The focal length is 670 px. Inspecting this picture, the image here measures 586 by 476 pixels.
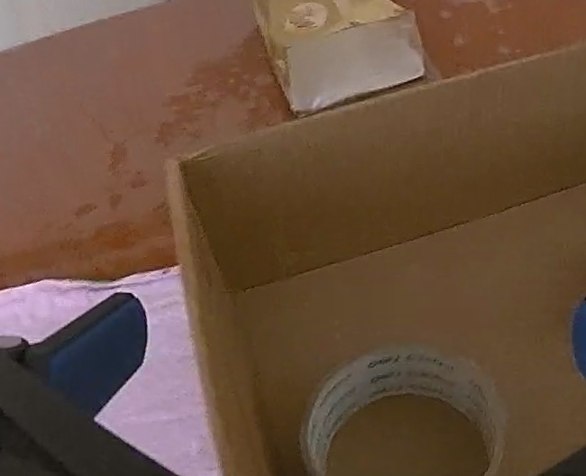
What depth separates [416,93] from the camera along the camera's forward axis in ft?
0.953

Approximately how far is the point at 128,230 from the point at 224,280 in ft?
0.325

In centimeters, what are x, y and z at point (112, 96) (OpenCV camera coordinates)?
(-14.3, -10.7, 50.5)

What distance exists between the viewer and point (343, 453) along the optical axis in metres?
0.302

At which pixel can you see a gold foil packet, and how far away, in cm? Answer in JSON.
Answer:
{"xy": [331, 32], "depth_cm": 41.7}

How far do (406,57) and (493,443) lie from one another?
0.280 m

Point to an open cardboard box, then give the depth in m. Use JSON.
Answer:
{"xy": [458, 167], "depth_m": 0.332}

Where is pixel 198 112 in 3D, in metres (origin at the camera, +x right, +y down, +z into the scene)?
(-0.069, -0.089, 0.476)

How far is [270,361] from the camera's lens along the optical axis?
33.9 centimetres

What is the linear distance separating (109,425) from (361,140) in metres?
0.193

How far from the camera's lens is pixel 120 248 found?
0.409 metres

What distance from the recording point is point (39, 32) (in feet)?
3.634

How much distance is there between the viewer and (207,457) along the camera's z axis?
1.030 ft

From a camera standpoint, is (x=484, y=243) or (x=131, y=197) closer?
(x=484, y=243)

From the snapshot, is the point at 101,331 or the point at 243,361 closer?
the point at 101,331

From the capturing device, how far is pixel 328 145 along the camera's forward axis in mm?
301

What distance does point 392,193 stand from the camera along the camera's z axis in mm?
334

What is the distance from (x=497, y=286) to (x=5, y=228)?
1.049 feet

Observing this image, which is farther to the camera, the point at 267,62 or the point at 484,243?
the point at 267,62
